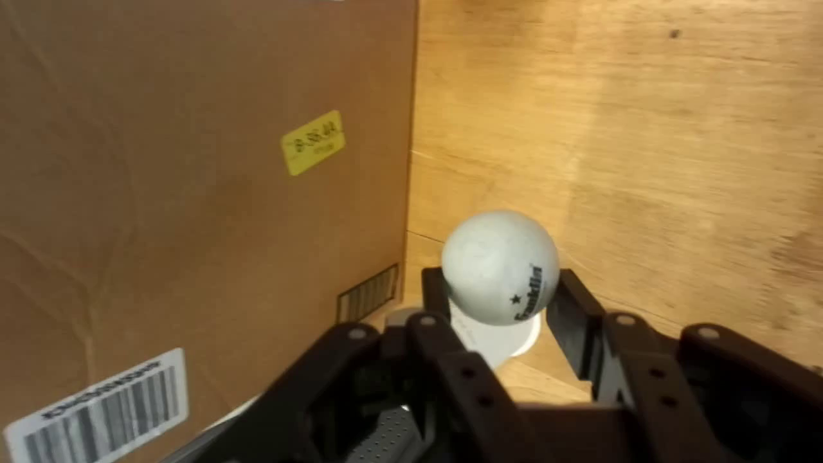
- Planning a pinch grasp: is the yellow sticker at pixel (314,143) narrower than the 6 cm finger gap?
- Yep.
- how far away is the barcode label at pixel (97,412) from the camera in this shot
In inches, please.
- 8.9 in.
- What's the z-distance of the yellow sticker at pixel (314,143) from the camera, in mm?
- 287 mm.
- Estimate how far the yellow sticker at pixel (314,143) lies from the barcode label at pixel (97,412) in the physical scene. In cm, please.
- 17.9 cm.
